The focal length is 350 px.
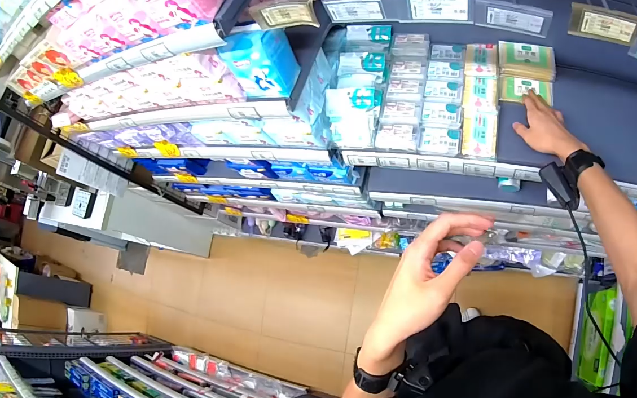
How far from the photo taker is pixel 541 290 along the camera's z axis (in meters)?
1.290

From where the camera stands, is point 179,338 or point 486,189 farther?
point 179,338

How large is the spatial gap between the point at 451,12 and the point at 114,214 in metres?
2.503

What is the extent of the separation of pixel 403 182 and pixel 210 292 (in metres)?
1.611

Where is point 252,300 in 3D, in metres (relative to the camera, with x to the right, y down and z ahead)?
(-0.395, 0.566, 1.935)

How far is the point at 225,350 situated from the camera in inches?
72.17

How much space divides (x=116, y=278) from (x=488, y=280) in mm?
2622

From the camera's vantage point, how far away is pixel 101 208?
1399 millimetres

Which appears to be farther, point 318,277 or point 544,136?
point 318,277

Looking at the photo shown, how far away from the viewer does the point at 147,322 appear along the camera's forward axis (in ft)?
7.206

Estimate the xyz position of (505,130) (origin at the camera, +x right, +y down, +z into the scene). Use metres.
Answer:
(0.352, -0.143, 0.598)

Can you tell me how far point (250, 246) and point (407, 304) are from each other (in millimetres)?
1759

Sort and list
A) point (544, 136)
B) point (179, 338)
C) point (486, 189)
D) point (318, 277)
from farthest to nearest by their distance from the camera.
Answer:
point (179, 338), point (318, 277), point (486, 189), point (544, 136)

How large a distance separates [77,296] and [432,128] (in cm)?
315.2

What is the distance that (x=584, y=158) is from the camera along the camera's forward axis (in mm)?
411

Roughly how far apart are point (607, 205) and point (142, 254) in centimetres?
264.2

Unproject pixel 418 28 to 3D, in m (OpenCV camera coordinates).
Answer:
(0.195, -0.380, 0.679)

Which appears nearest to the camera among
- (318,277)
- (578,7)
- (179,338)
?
(578,7)

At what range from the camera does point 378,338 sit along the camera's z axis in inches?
13.17

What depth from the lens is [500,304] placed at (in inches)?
53.84

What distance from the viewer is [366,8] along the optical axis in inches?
13.65

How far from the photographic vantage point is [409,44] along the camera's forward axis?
2.281ft
